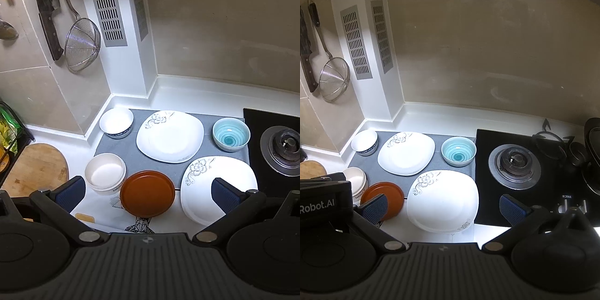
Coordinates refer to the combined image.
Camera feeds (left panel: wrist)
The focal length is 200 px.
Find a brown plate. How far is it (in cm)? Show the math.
Location: (147, 193)
Endpoints: (120, 194), (174, 194)
Span in the image = 174 − 120 = 54 px
Real span ≈ 15.0 cm
Depth = focal length × real span ÷ span in the image = 200 × 15.0 ÷ 54 = 55.6 cm
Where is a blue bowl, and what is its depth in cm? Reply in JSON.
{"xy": [230, 134], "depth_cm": 61.8}
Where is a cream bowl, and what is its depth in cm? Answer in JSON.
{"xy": [105, 174], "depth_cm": 58.3}
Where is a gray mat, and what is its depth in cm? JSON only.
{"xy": [135, 158], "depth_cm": 62.2}
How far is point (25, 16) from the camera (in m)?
0.330
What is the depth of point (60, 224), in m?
0.069
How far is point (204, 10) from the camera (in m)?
0.557
